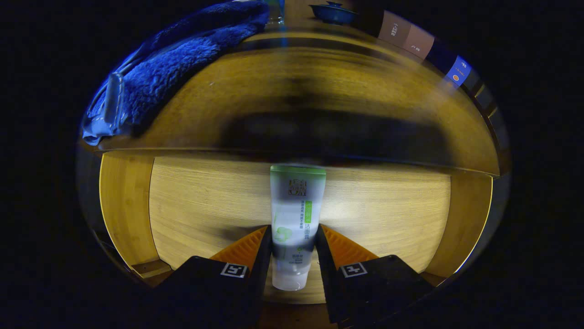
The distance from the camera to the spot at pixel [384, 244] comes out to 141 mm.
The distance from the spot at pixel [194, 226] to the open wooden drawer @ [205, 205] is 40 mm.
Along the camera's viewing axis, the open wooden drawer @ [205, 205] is 151 mm out.
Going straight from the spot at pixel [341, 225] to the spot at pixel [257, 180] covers 107 mm.
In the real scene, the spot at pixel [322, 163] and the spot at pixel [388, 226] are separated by 123 mm, point to point.
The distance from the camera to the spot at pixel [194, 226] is 145 mm.
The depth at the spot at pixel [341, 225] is 148 mm.
